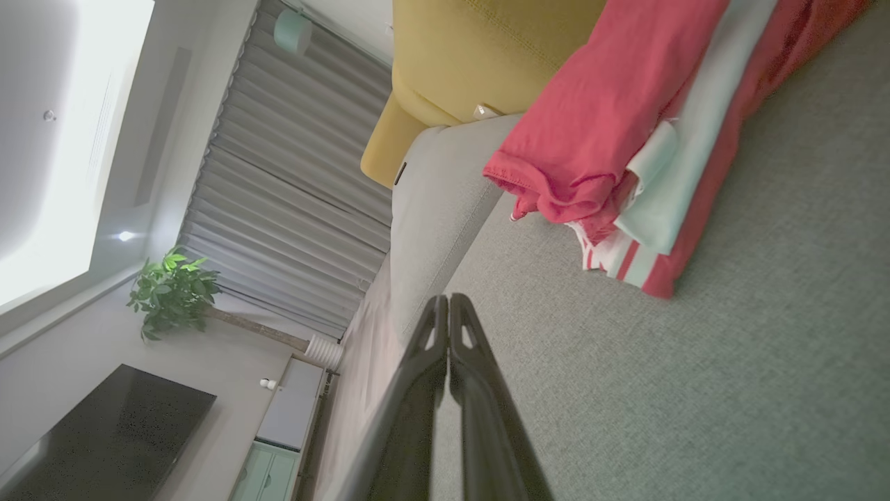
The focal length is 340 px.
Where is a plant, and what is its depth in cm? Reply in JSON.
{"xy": [170, 293], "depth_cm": 291.5}
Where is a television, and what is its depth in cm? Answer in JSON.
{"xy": [90, 431], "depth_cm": 200.4}
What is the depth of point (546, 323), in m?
0.23
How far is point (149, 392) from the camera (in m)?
2.42
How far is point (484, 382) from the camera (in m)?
0.07
